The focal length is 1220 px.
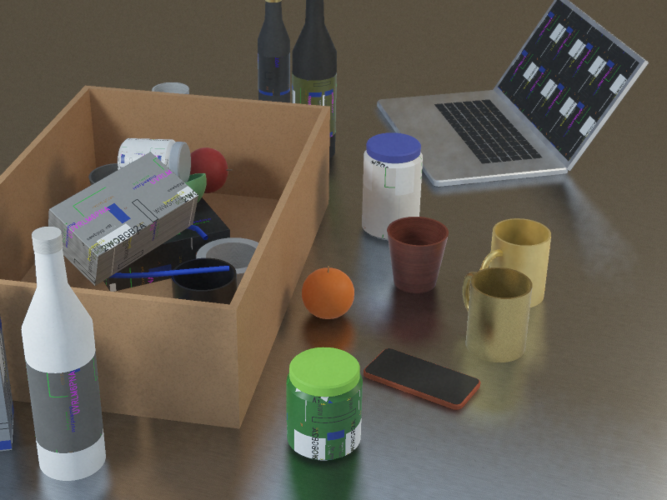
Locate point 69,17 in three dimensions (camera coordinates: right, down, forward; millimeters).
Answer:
(-593, -522, 2748)

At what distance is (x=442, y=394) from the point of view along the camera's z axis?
60.24 inches

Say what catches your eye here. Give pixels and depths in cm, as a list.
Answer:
- jar [323,403]: 138.0 cm
- box [123,217]: 155.2 cm

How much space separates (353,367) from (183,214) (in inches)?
13.66

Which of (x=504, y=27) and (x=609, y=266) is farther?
(x=504, y=27)

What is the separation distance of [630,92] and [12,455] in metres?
1.486

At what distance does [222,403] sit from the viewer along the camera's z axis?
1.463 meters

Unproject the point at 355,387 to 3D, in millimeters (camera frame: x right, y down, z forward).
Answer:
(25, 158, 1400)

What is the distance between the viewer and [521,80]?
7.597ft

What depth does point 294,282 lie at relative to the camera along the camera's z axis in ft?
5.747

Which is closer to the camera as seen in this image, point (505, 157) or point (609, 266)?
point (609, 266)

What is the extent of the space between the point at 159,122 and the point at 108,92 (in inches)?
3.64

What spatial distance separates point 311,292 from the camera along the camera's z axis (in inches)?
65.26

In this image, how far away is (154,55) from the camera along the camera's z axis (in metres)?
2.554

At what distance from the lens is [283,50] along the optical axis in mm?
2236

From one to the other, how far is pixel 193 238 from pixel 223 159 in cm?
17.4

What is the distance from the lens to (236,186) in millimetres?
1994

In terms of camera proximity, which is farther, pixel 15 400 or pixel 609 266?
pixel 609 266
